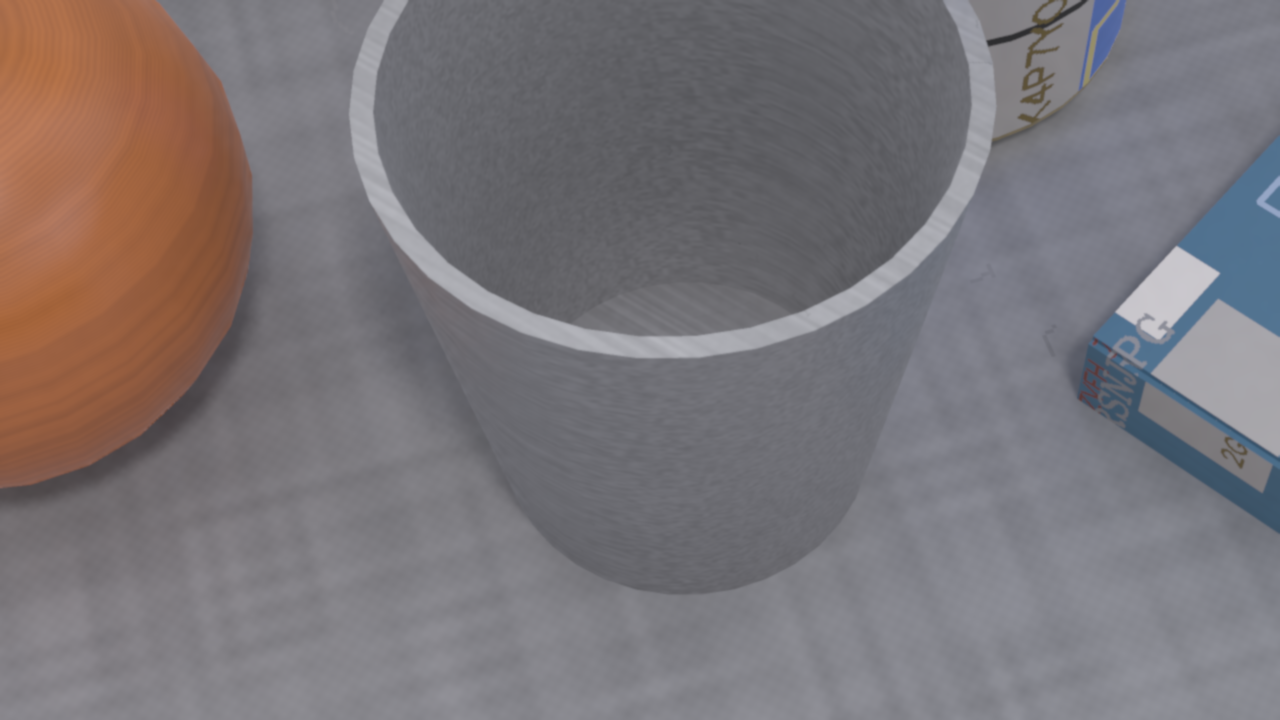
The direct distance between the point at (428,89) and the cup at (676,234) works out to 6cm.
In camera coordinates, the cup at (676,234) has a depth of 37cm.
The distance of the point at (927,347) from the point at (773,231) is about 3cm.
